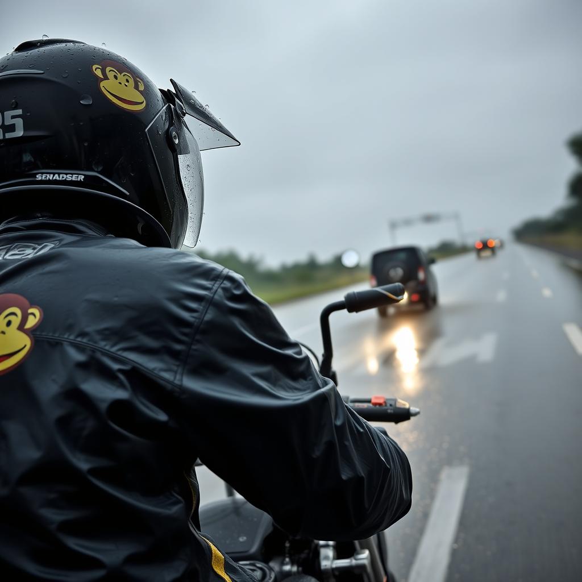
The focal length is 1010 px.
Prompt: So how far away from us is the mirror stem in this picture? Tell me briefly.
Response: 5.3 feet.

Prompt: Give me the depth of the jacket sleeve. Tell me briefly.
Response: That's 3.8 feet.

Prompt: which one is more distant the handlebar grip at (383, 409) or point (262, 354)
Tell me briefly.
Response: The handlebar grip at (383, 409) is further away.

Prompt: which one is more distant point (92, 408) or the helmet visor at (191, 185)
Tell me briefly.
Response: the helmet visor at (191, 185)

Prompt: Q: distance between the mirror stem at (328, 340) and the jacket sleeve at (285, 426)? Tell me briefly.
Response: Estimated: 1.5 feet.

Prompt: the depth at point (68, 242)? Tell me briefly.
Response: The depth is 4.0 feet.

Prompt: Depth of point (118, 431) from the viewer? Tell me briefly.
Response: Around 3.7 feet.

